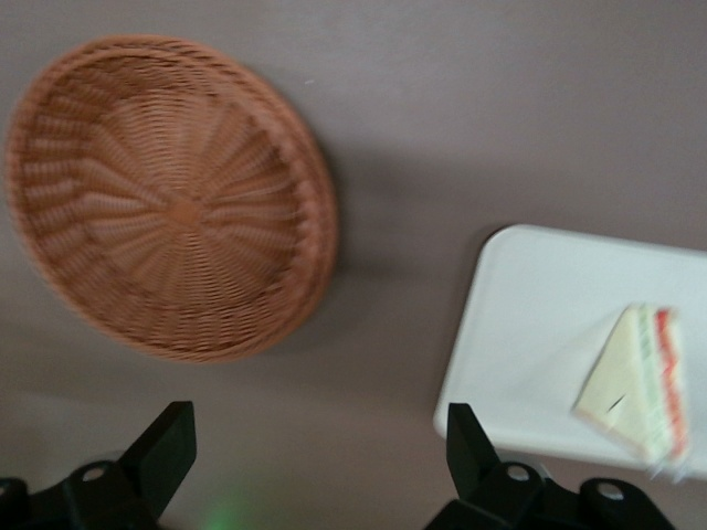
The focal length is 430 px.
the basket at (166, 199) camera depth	41.0 cm
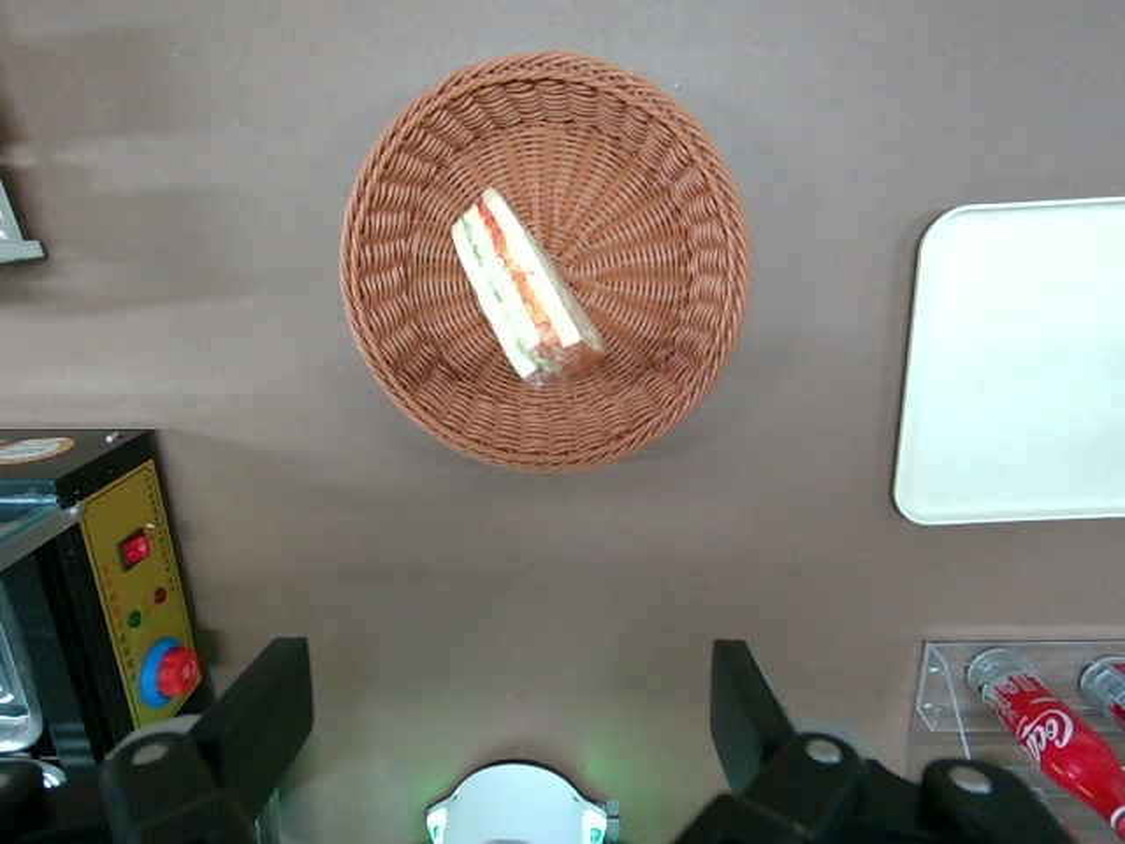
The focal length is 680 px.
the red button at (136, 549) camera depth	56.1 cm
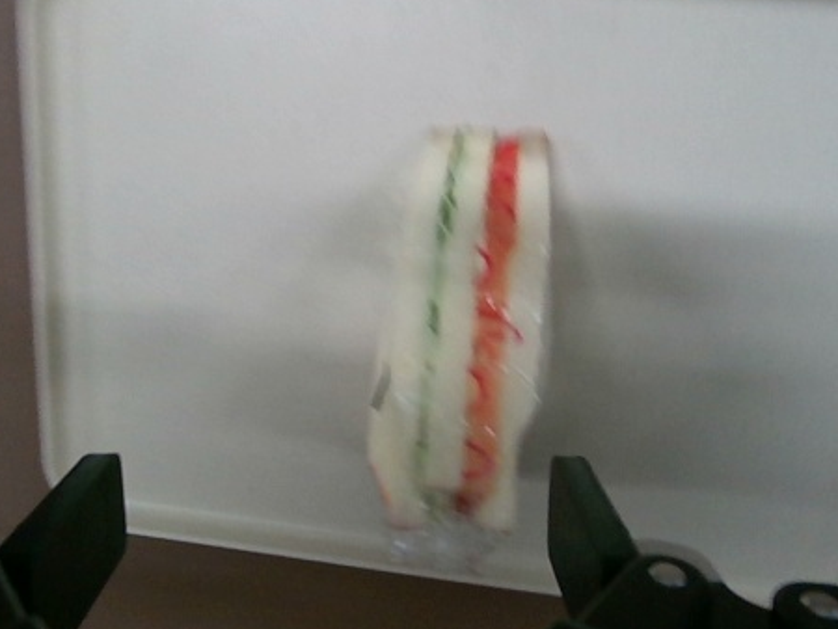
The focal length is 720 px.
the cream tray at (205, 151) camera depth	30.2 cm
